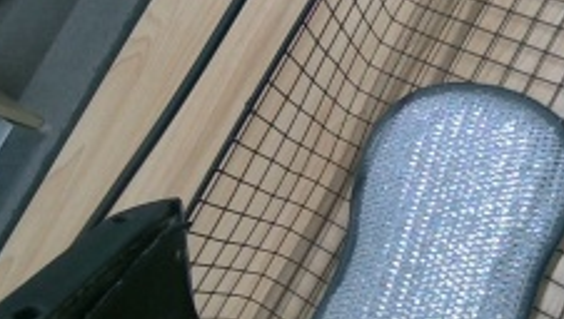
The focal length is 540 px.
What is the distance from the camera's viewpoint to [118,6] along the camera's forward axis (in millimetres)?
1227

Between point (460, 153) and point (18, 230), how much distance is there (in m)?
0.30

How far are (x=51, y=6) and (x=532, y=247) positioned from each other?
1343mm

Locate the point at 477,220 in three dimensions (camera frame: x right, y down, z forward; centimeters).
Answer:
(8.0, 2.5, 21.0)

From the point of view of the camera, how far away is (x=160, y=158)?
0.34 meters

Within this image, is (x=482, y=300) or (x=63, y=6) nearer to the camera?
(x=482, y=300)

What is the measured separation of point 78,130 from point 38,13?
1.10m

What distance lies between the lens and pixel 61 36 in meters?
1.29

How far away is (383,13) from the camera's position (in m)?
0.29

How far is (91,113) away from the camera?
380 millimetres

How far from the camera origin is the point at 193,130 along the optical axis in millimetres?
332

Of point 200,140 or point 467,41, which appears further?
point 200,140

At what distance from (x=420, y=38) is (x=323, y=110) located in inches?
2.46

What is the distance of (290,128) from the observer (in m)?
0.30

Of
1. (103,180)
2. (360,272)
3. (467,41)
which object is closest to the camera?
(360,272)

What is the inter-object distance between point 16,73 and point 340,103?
122.1 cm

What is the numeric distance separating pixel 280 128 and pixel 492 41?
0.12 meters

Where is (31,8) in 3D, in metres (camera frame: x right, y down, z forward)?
(-0.563, -0.343, 1.371)

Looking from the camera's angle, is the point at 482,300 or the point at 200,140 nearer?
the point at 482,300

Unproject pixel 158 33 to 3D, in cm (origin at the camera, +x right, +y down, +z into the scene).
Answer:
(-7.6, -8.0, 36.8)

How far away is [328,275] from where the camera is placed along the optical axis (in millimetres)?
261

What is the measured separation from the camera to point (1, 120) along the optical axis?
1206 millimetres

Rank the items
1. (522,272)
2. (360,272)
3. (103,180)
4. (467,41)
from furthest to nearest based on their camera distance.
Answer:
(103,180) → (467,41) → (360,272) → (522,272)
